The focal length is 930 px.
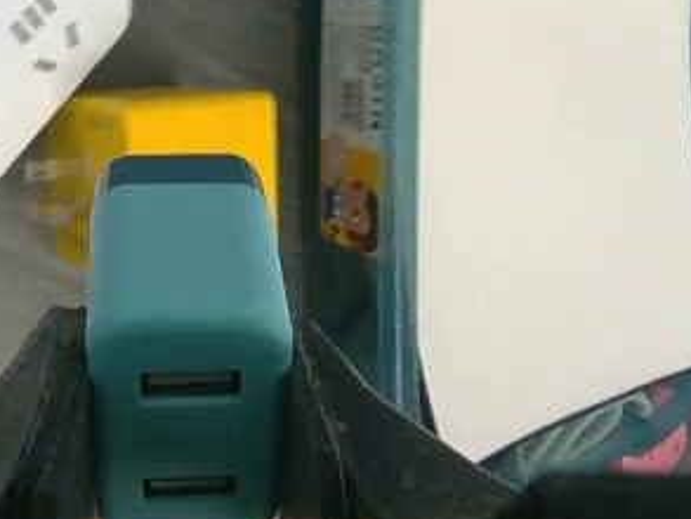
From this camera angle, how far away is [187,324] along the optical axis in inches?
4.56

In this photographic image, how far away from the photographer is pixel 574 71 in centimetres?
42.6

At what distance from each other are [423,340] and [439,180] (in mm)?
62

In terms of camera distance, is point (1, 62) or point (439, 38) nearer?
point (1, 62)

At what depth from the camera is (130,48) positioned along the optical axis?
13.18 inches

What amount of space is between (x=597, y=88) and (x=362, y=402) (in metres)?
0.363

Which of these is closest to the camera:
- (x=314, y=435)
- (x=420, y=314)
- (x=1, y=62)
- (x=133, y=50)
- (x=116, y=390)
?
(x=314, y=435)

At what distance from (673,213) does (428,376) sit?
185 mm

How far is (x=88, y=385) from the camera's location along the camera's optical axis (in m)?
0.111

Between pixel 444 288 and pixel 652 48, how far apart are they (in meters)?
0.180

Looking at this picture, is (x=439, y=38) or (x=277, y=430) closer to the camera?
(x=277, y=430)

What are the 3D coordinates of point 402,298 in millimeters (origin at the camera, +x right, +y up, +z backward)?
(19, -14, -337)

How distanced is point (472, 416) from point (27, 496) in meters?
0.312

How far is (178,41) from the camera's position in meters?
0.348

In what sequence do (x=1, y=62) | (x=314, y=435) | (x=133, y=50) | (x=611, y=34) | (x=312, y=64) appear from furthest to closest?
(x=611, y=34) > (x=312, y=64) > (x=133, y=50) > (x=1, y=62) > (x=314, y=435)

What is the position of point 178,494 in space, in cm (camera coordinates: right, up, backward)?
(-2.3, -3.2, -12.6)

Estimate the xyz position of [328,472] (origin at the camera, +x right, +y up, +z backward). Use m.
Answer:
(-0.002, -0.019, -0.085)

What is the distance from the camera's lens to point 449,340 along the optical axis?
1.211 feet

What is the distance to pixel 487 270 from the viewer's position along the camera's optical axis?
387 millimetres

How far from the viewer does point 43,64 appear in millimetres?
278

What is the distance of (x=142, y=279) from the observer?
0.395 feet

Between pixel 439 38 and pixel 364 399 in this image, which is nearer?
pixel 364 399
